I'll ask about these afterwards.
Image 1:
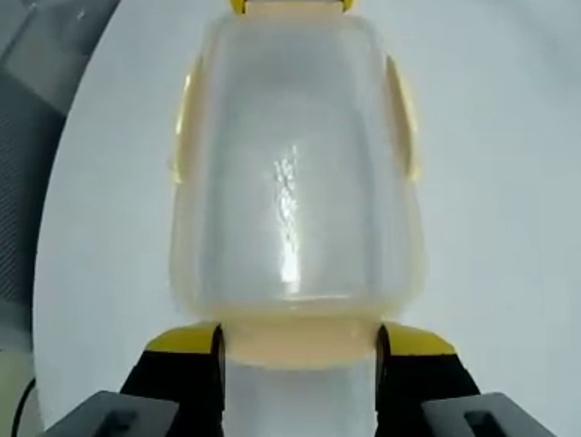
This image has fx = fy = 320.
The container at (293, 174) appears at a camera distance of 19.7 cm.
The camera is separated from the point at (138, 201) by 21.5 cm.
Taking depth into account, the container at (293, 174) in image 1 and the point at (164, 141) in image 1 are 11.0 cm apart.
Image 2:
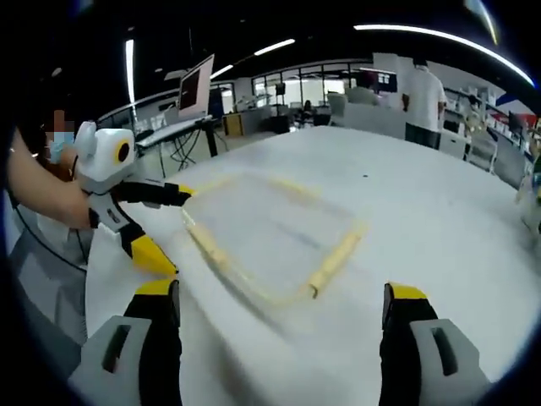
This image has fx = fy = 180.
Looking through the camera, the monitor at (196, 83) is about 54.2 cm away.
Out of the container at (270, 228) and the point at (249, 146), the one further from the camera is the point at (249, 146).
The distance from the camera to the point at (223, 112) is 491.6 cm.
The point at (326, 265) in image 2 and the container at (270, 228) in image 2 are 14.8 cm apart.
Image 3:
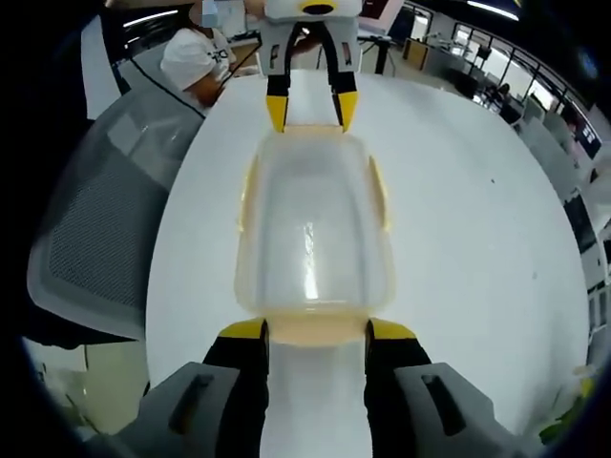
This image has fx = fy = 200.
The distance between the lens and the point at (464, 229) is 23.0 cm.
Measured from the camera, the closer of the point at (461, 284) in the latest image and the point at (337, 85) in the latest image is the point at (337, 85) in the latest image.
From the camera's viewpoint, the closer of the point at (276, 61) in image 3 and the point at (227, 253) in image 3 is the point at (276, 61) in image 3.
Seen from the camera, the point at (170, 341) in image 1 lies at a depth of 9.3 cm.
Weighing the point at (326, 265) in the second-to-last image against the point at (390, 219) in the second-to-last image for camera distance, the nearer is the point at (326, 265) in the second-to-last image.
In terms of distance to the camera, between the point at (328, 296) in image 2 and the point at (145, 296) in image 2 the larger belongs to the point at (328, 296) in image 2.
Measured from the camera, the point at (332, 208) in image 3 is 22.1 cm away.
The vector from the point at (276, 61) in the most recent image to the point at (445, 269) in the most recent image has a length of 28.7 cm.
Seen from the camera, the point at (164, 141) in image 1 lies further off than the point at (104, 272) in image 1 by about 3.0 cm.
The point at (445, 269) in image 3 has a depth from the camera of 20.3 cm.
